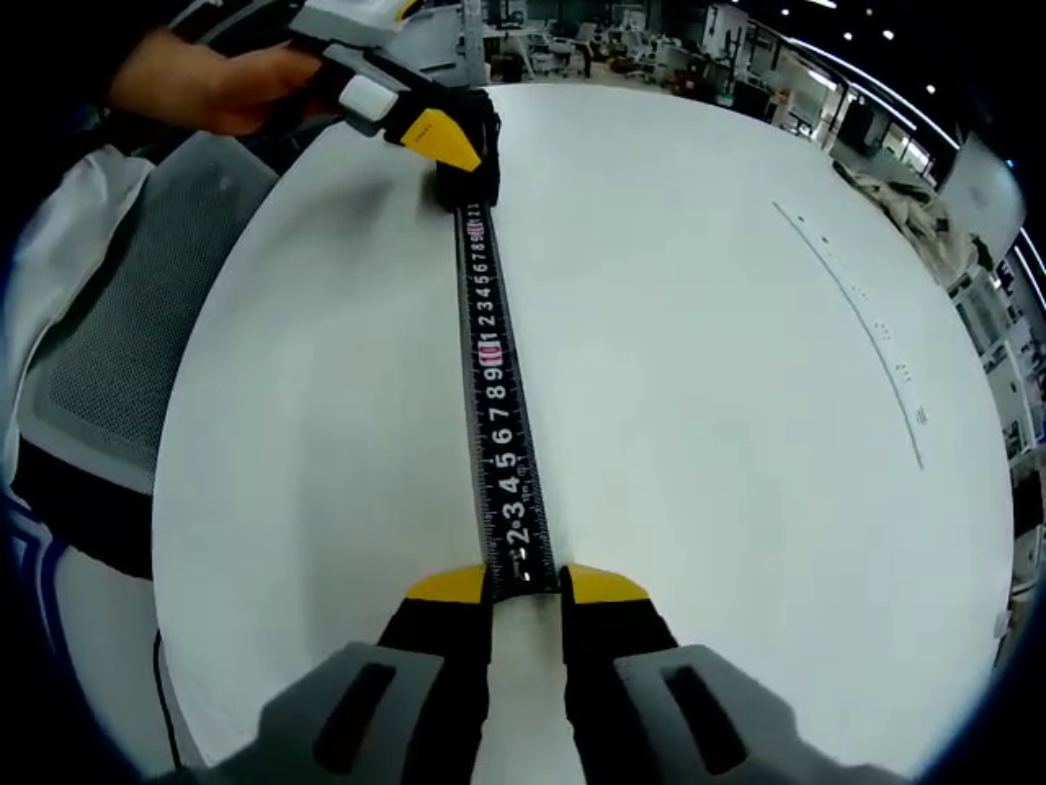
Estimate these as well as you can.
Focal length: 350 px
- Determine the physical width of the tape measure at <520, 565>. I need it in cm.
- About 2.4 cm.
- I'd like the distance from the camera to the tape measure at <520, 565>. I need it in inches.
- About 4.4 in from the camera.
